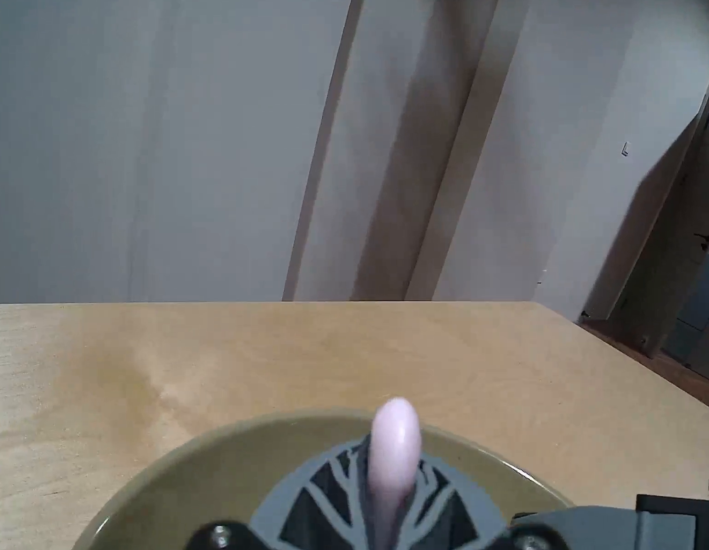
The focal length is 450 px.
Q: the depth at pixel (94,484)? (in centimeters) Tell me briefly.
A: About 24 cm.
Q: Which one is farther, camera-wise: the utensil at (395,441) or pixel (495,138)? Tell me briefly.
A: Probably pixel (495,138).
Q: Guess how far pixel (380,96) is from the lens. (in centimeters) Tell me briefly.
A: It's roughly 199 cm from the lens.
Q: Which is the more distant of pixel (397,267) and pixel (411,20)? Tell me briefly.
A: I'd go with pixel (397,267).
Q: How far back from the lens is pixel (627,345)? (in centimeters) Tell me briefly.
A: It's roughly 362 cm from the lens.
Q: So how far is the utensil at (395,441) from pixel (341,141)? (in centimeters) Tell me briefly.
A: Approximately 197 cm.
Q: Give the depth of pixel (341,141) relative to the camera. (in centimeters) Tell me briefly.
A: It's about 198 cm away.
